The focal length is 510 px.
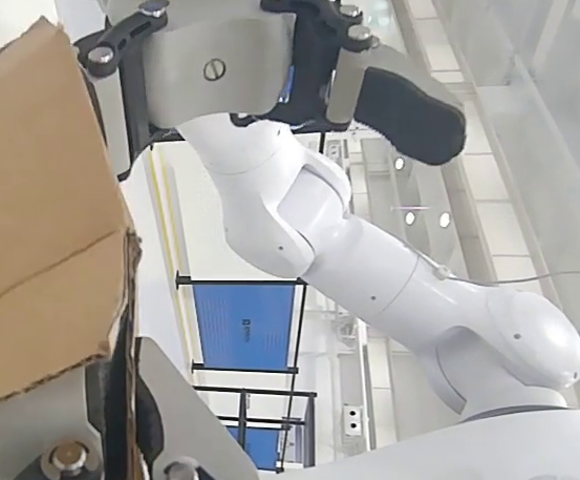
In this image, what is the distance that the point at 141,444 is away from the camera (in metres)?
0.095

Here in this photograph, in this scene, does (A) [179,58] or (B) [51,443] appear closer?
(B) [51,443]

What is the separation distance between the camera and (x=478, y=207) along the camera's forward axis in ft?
18.220

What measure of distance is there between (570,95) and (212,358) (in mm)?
3706

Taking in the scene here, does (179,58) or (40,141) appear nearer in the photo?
(40,141)

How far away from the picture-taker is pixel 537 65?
5.526 metres

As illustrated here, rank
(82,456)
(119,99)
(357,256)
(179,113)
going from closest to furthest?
(82,456) → (119,99) → (179,113) → (357,256)

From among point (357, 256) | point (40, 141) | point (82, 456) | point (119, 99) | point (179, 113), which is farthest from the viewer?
point (357, 256)

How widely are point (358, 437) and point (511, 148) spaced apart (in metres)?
3.093

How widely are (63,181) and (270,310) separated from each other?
4.011 meters

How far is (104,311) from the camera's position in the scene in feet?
0.283

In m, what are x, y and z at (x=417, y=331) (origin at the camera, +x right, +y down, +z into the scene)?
(0.132, 0.097, 0.576)

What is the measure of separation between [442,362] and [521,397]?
0.083 metres

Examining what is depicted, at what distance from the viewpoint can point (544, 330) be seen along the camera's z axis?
0.558m

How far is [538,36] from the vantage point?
5.531 metres

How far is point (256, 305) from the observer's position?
4.068m

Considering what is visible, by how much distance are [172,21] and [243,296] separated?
391.9 centimetres

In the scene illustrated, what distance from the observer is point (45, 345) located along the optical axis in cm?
8.0

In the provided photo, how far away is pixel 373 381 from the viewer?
5.272 metres

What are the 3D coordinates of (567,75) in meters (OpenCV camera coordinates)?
(2.250, -1.327, 5.210)

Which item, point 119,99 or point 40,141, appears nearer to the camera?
point 40,141

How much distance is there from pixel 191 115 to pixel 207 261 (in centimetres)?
403.6

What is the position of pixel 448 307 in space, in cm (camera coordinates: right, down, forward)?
(15.7, 7.0, 56.8)
